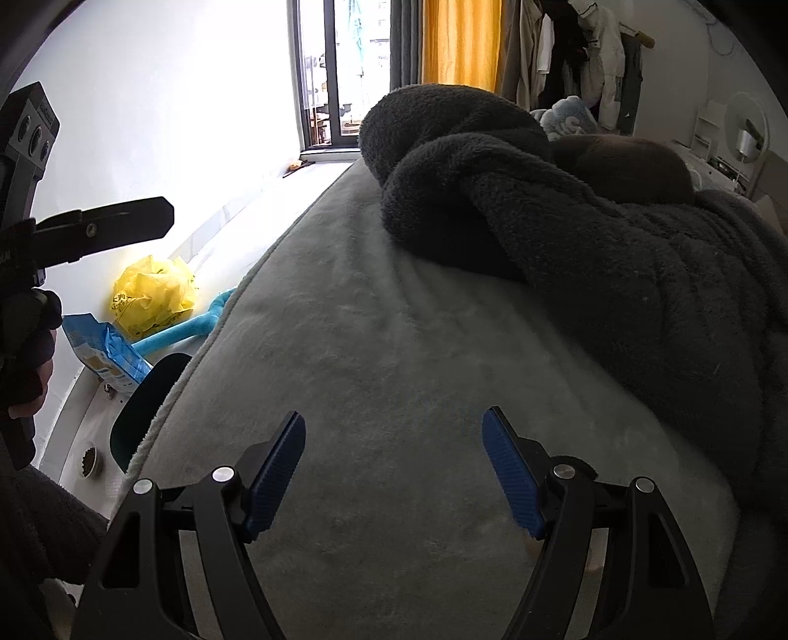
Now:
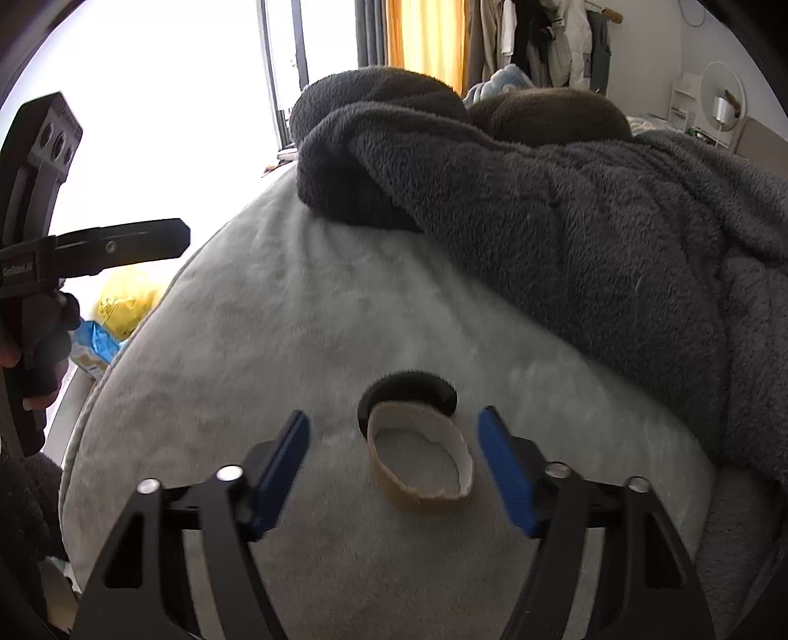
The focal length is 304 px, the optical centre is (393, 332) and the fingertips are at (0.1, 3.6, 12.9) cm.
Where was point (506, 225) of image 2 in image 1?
[624, 304]
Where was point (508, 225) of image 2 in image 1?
[626, 304]
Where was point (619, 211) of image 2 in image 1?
[705, 294]
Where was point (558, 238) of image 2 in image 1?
[661, 319]
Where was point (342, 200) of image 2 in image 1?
[439, 238]
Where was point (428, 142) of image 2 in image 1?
[556, 199]
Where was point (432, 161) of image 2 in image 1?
[563, 224]
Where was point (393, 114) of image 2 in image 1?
[522, 159]
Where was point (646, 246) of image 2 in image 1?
[724, 332]
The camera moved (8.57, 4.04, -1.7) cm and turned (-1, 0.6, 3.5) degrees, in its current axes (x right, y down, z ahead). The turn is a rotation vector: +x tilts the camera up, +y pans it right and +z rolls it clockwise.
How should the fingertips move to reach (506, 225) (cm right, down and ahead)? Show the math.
Match in image 1: (624, 304)
Lens distortion: too large to triangulate
Depth by eye ~ 19.0 cm
Right of the camera ~ 7.7 cm
Down from the camera ~ -7.4 cm
From the fingertips = (right, down, depth) - fingertips = (7.7, -7.4, 19.0) - (0.1, 3.6, 12.9) = (7.6, -11.0, 6.1) cm
Between the fingers? no
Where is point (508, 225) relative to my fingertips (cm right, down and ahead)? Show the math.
Match in image 1: (626, 304)
Lens distortion: too large to triangulate
Depth by eye ~ 18.9 cm
Right of the camera ~ 7.9 cm
Down from the camera ~ -7.4 cm
From the fingertips = (right, down, depth) - fingertips = (7.9, -7.4, 18.9) - (0.1, 3.6, 12.9) = (7.8, -11.0, 6.0) cm
Between the fingers? no
